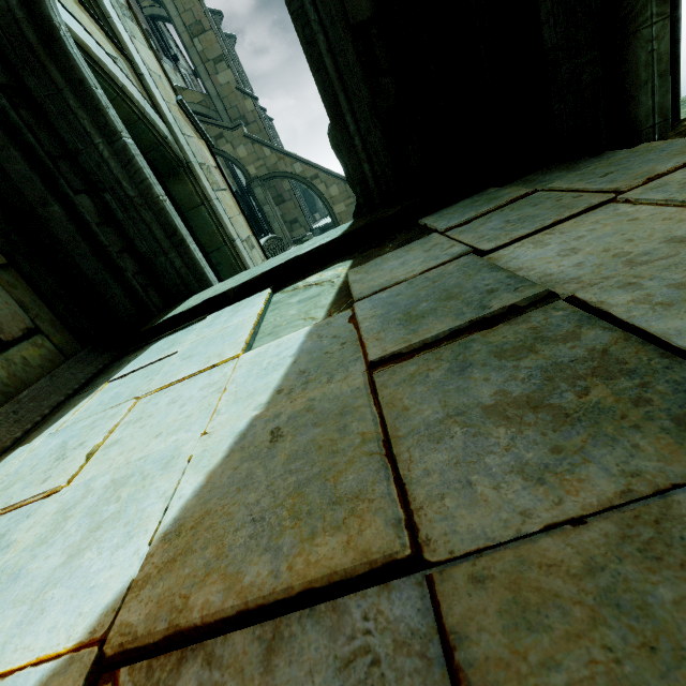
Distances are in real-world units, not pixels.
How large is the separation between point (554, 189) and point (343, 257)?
204cm

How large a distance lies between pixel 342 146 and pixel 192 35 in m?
25.8

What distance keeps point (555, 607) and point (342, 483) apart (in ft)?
1.72

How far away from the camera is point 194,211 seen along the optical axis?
7652mm

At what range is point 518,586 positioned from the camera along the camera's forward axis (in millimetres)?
583

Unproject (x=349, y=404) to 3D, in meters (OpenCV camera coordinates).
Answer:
(0.03, 0.22, 1.24)

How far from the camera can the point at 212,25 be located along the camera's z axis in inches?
843

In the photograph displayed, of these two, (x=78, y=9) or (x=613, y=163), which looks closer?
(x=613, y=163)

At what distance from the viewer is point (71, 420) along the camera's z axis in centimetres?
266

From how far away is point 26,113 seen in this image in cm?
357

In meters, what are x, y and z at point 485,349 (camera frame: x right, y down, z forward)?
(0.52, 0.03, 1.25)

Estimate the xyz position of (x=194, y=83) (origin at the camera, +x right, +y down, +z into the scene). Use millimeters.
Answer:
(-14093, -24676, 32562)

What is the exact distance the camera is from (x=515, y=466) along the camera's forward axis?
82cm

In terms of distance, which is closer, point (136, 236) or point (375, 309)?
point (375, 309)

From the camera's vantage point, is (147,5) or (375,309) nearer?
(375,309)

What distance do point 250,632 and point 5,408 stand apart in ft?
10.8

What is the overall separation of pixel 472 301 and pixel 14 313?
414 cm

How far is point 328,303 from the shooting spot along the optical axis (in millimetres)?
2635

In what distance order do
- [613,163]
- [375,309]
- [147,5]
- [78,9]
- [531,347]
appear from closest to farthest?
1. [531,347]
2. [375,309]
3. [613,163]
4. [78,9]
5. [147,5]

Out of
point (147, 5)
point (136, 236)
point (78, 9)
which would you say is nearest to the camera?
point (136, 236)

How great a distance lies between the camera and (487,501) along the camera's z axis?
775 mm

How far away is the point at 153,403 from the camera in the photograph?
219 centimetres

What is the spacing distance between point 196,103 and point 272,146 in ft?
24.4
